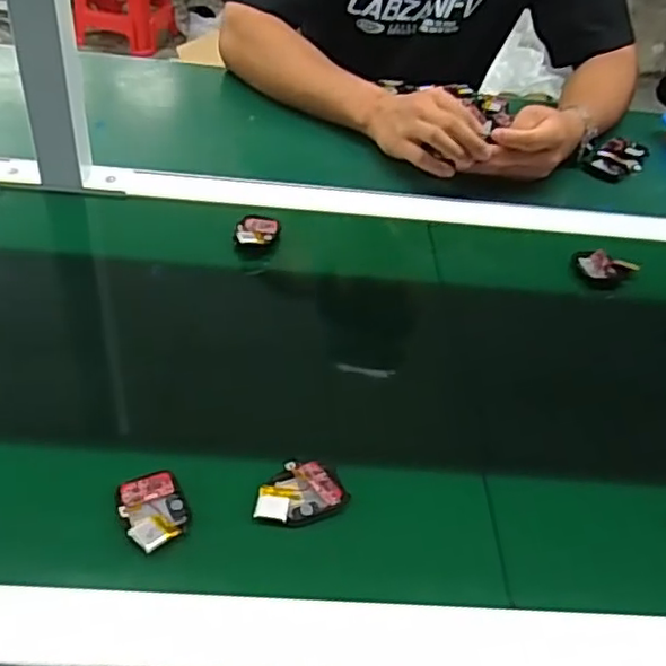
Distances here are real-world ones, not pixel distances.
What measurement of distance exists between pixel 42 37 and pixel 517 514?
20.45 inches

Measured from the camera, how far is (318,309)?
121.1 cm

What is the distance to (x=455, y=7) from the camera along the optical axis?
94.3 cm

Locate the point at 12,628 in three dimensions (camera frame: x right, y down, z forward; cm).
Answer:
(-16.5, 15.2, 36.5)

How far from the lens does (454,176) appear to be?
0.761 meters

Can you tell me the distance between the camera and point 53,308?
0.798 metres

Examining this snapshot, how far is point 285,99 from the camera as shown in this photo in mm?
857

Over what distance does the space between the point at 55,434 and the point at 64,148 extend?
37.2 cm

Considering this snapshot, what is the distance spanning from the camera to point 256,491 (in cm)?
43.2

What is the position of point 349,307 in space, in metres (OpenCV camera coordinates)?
(0.029, -0.045, 1.255)

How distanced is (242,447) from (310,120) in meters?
0.560

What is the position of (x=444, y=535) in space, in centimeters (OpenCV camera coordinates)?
(6.9, 12.6, 43.9)

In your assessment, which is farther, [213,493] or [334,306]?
[334,306]

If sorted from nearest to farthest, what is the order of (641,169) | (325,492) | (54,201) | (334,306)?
(325,492), (54,201), (641,169), (334,306)

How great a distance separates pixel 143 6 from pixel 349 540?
2629 mm

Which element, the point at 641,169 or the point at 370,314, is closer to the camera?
the point at 641,169

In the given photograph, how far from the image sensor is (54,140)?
64.0 centimetres

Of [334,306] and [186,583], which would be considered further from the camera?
[334,306]

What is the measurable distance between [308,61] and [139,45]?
211.2 cm

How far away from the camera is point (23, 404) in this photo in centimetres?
82.7

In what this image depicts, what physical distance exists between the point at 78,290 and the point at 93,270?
3.1cm

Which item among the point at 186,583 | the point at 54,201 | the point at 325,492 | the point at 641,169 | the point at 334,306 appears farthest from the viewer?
the point at 334,306

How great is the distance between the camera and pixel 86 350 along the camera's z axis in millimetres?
814
